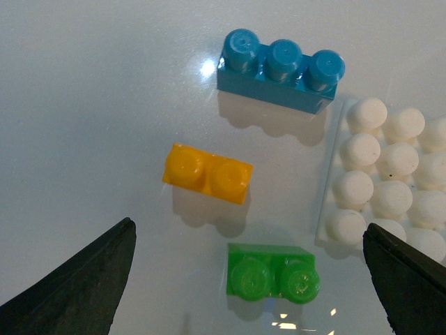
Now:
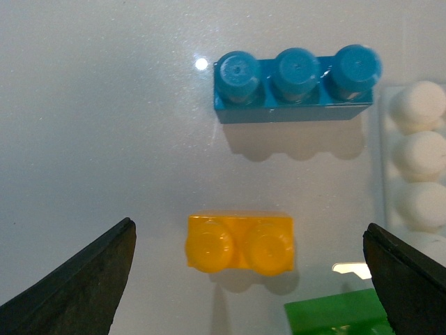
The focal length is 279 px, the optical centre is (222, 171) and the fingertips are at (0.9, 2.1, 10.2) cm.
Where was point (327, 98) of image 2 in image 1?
[302, 85]
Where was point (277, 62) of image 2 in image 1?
[272, 46]
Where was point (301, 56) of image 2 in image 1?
[291, 46]
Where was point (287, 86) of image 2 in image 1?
[275, 64]
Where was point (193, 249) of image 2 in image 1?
[171, 160]
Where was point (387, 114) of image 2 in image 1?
[344, 117]
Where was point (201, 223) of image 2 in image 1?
[183, 148]
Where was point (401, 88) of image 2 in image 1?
[359, 101]
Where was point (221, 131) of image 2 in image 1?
[215, 96]
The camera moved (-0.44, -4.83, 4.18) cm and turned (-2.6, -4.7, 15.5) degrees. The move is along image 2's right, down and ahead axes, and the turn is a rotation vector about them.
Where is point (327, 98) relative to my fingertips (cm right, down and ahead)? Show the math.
Match in image 1: (302, 85)
Lens distortion: small
Corrected for the turn = (302, 85) rotated by (2.6, 4.7, -15.5) degrees = (300, 47)
Shift in y = 47 - 98 = -51 px
Pixels from centre = 47 - 171 = -124 px
Depth = (focal length * move down - pixels from centre * move ahead) / shift = (279 * (-4.83) - (-124) * 4.18) / (-51) = (-1347.57 - (-518.32)) / (-51) = -829.25 / (-51) = 16.3 cm
Right of the camera = (x - centre x) * depth / focal length = (327 - 222) * 16.3 / 279 = 6.1 cm
Down from the camera = (y - centre y) * depth / focal length = (98 - 171) * 16.3 / 279 = -4.3 cm
Offset = (right, down, depth) - fingertips = (6.1, -4.3, 16.3) - (0.9, 2.1, 10.2) = (5.2, -6.4, 6.1) cm
Between the fingers? no
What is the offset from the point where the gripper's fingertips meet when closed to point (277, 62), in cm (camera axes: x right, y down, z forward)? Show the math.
Match in image 1: (272, 46)
Lens distortion: small
Corrected for the turn = (272, 46) rotated by (2.6, 4.7, -15.5) degrees = (259, 16)
Shift in y = 16 - 62 = -46 px
Pixels from centre = 16 - 171 = -155 px
Depth = (focal length * move down - pixels from centre * move ahead) / shift = (279 * (-4.83) - (-155) * 4.18) / (-46) = (-1347.57 - (-647.9)) / (-46) = -699.67 / (-46) = 15.2 cm
Right of the camera = (x - centre x) * depth / focal length = (277 - 222) * 15.2 / 279 = 3.0 cm
Down from the camera = (y - centre y) * depth / focal length = (62 - 171) * 15.2 / 279 = -5.9 cm
Offset = (right, down, depth) - fingertips = (3.0, -5.9, 15.2) - (0.9, 2.1, 10.2) = (2.1, -8.0, 5.0) cm
Between the fingers? no
